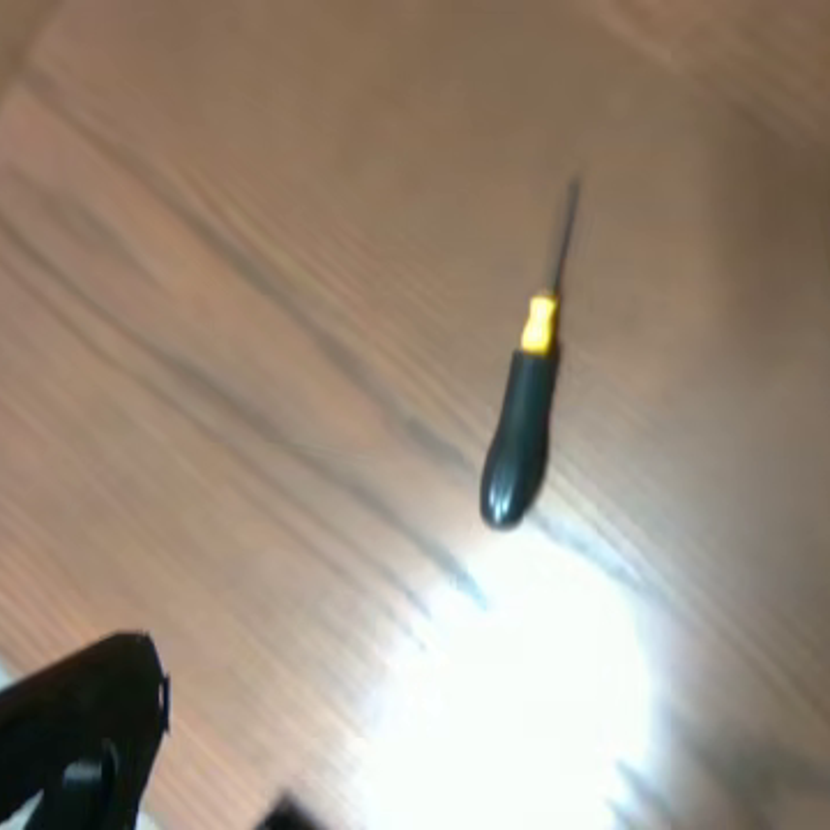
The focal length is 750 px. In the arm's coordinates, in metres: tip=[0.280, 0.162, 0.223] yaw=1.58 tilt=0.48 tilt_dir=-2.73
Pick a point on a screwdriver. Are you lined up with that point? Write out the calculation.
Screwdriver: at (515, 464)
Spot straight below the gripper: (635, 486)
Gap right in the image ~ -0.050 m
Gap up in the image ~ 0.009 m
Image right, in the arm's axes = (cos(yaw), sin(yaw)) = (cos(1.58), sin(1.58)) = (-0.009, 1.000)
Image up, in the arm's axes = (-sin(yaw), cos(yaw)) = (-1.000, -0.009)
Move = gap right * image right + gap up * image up = -0.050 * (-0.009, 1.000) + 0.009 * (-1.000, -0.009) = (-0.009, -0.050) m
Target = tip + move = (0.280, 0.162) + (-0.009, -0.050) = (0.271, 0.112) m
Distance to move = sqrt((-0.009)**2 + (-0.050)**2) = 0.051 m
Lined up (within 0.02 m)? 0.051 >= 0.02, so no
